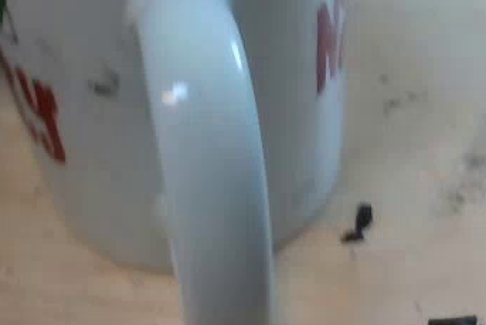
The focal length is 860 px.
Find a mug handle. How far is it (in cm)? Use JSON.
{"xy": [179, 12], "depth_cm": 14.3}
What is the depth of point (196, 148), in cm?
13.6
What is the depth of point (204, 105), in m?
0.135
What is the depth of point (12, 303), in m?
0.213
